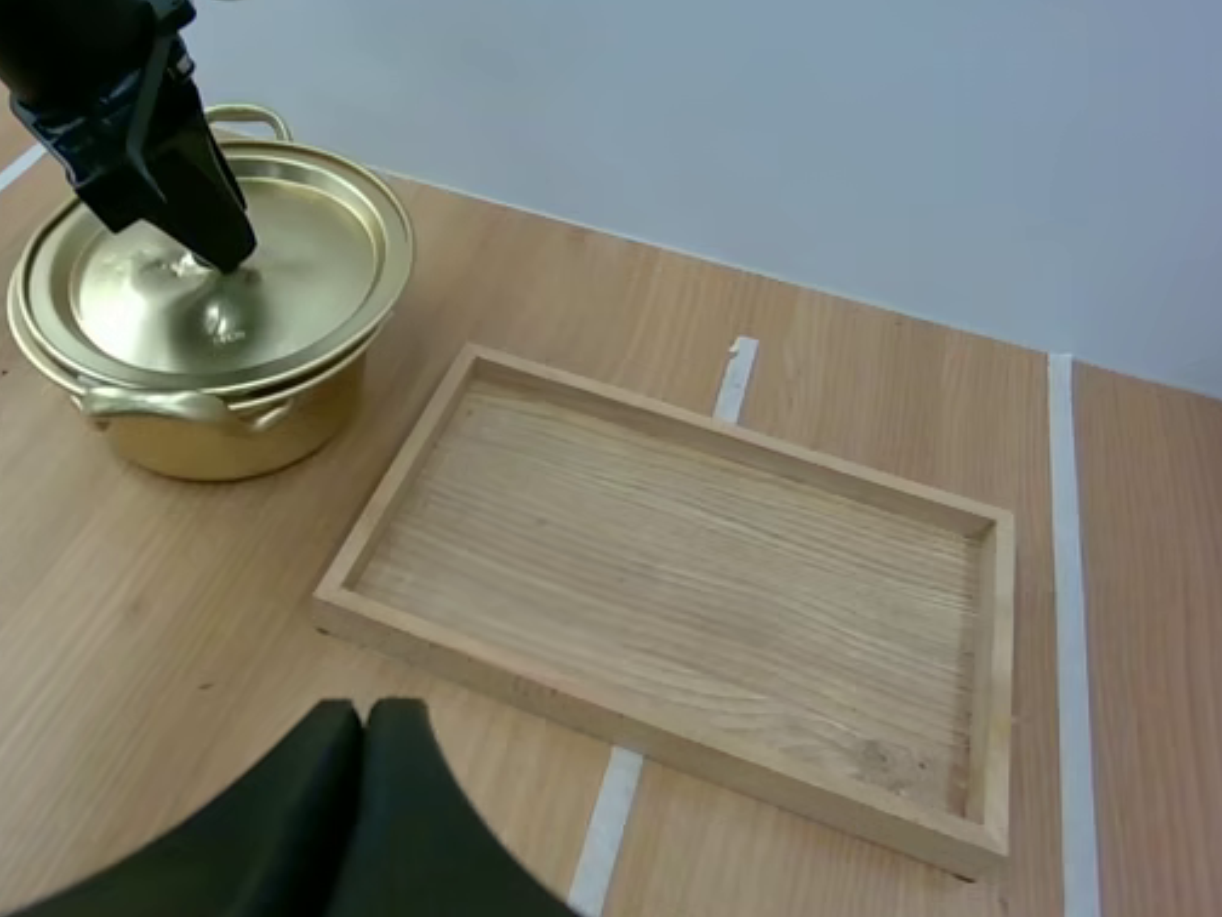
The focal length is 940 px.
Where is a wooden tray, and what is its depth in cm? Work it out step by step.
Position in the image: (755, 610)
Endpoints: (392, 469), (1008, 703)
Apparent span = sqrt((1008 - 392)^2 + (703 - 469)^2) = 659 px
Real span: about 25.8 cm
Depth = focal length * real span / apparent span = 940 * 25.8 / 659 = 36.8 cm
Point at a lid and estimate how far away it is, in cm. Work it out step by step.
Position in the image: (120, 306)
Endpoints: (39, 345), (401, 207)
Apparent span = sqrt((401 - 39)^2 + (345 - 207)^2) = 387 px
Real span: about 17.1 cm
Depth = focal length * real span / apparent span = 940 * 17.1 / 387 = 41.5 cm
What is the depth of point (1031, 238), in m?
0.47
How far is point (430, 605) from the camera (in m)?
0.38
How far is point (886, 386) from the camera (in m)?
0.49
